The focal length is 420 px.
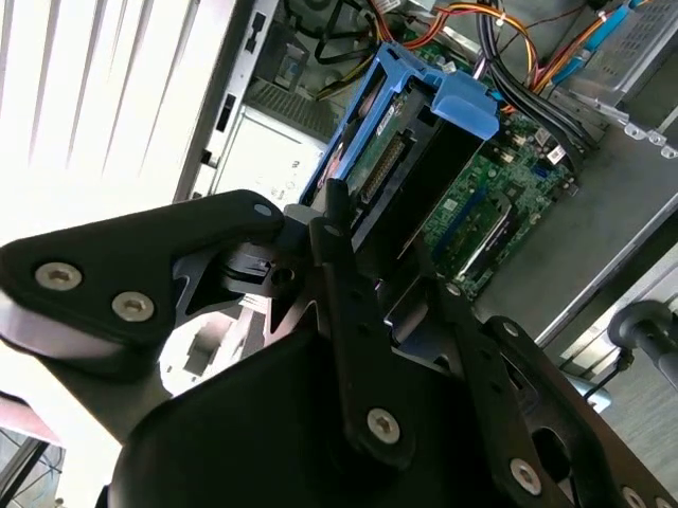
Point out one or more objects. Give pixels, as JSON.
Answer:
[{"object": "blue bracket", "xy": [440, 101]}]

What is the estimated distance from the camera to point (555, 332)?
1.208 feet

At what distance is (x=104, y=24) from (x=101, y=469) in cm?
46.9

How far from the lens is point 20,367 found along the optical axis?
0.213ft

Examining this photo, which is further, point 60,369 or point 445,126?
point 445,126

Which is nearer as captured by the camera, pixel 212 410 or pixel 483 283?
pixel 212 410

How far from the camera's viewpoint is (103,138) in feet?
1.519

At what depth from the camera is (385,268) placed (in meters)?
0.141

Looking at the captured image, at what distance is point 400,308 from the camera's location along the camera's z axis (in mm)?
131

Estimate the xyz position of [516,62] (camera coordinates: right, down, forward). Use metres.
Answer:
(0.176, -0.187, 0.411)

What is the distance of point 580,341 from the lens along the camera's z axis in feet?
1.949

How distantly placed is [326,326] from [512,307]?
1.400ft

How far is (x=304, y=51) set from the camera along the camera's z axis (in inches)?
10.81

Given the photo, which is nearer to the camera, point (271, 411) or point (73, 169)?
point (271, 411)

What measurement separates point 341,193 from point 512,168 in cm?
36.7

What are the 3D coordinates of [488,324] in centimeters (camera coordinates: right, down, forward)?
(4.3, 2.1, 11.8)

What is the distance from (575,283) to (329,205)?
32.9 centimetres

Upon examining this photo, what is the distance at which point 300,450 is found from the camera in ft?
0.207
